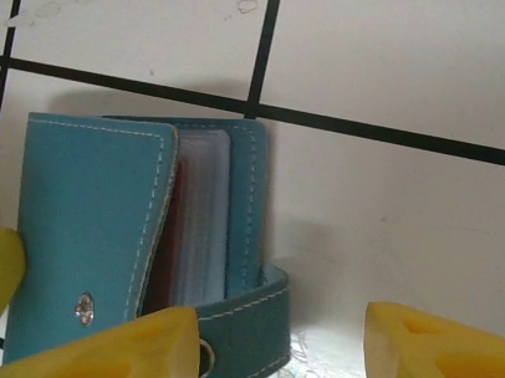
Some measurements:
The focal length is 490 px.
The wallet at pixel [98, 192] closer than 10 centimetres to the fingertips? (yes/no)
yes
